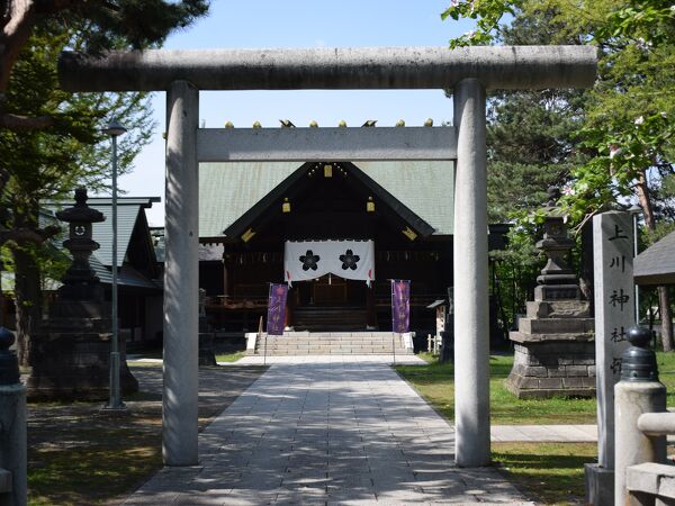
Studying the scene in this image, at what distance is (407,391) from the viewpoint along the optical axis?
52.9ft

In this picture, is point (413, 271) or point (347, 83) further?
point (413, 271)

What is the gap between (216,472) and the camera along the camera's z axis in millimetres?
8020

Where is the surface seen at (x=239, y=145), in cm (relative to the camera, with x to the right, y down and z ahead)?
(-102, -112, 843)

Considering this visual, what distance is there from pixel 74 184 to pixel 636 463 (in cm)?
1870

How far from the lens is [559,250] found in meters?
15.6

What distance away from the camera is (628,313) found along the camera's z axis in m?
6.64

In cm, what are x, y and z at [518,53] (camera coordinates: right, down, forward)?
(184, -204, 831)

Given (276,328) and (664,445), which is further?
(276,328)

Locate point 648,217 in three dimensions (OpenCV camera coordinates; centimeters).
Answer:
(1124, -128, 2942)

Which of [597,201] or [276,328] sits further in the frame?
[276,328]

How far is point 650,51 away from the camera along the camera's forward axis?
16.8 metres

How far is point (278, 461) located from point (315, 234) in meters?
22.9

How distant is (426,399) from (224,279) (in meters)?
18.8

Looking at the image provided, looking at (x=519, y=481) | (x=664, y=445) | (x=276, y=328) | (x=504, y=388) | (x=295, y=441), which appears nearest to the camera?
(x=664, y=445)

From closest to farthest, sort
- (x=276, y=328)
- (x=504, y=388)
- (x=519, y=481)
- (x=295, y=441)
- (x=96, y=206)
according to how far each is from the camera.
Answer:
(x=519, y=481)
(x=295, y=441)
(x=504, y=388)
(x=276, y=328)
(x=96, y=206)

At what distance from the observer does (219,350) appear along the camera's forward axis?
97.6 feet

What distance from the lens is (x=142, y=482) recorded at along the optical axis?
7.62 meters

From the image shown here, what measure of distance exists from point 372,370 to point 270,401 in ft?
24.1

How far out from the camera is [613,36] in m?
8.79

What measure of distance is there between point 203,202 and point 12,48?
86.4 feet

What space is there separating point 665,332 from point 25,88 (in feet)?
78.6

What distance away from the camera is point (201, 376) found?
20.3 metres
